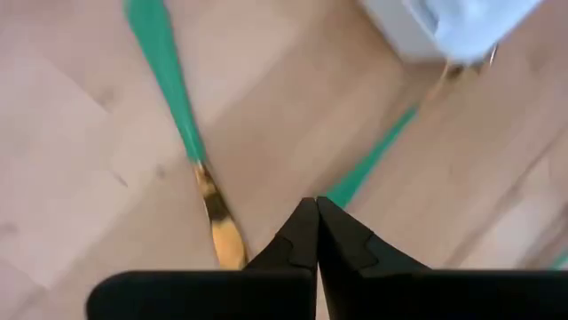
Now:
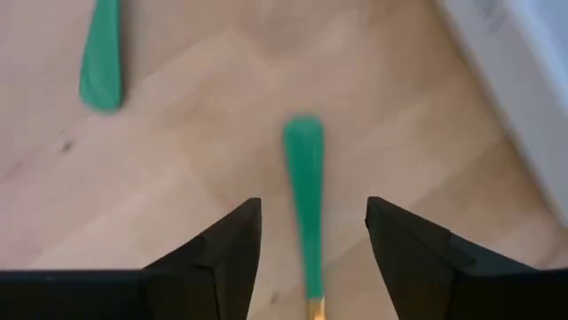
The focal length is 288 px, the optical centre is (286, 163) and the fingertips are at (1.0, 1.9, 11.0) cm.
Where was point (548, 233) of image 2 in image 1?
[398, 74]
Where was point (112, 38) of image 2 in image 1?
out of view
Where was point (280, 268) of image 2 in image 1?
[159, 140]
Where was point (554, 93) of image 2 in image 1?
out of view
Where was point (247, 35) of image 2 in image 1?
out of view
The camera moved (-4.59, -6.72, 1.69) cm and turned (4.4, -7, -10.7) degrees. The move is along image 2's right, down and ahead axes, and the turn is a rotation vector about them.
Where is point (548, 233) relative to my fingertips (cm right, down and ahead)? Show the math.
Match in image 1: (398, 74)
Lens distortion: small
Corrected for the turn = (398, 74) rotated by (-4.4, 7, 10.7) degrees = (452, 119)
Shift in y = 119 - 233 = -114 px
Pixels from centre = 119 - 163 = -44 px
Depth = (focal length × move down - pixels from centre × move ahead) / shift = (288 × (-6.72) - (-44) × 1.69) / (-114) = (-1935.36 - (-74.36)) / (-114) = -1861 / (-114) = 16.3 cm
Right of the camera ≈ 15.1 cm
Down from the camera ≈ 4.0 cm
From the fingertips = (right, down, depth) - fingertips = (15.1, 4.0, 16.3) - (1.0, 1.9, 11.0) = (14.1, 2.1, 5.3) cm
Is that point where the fingertips would close? no
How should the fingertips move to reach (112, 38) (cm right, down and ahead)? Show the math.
Match in image 1: out of view, so can't triangulate
Depth ≈ 13.9 cm
Right of the camera = (x - centre x) × depth / focal length = (112 - 286) × 13.9 / 288 = -8.4 cm
Down from the camera = (y - centre y) × depth / focal length = (38 - 163) × 13.9 / 288 = -6.0 cm
From the fingertips = (right, down, depth) - fingertips = (-8.4, -6.0, 13.9) - (1.0, 1.9, 11.0) = (-9.4, -7.9, 2.9) cm
Is that point where the fingertips would close? no
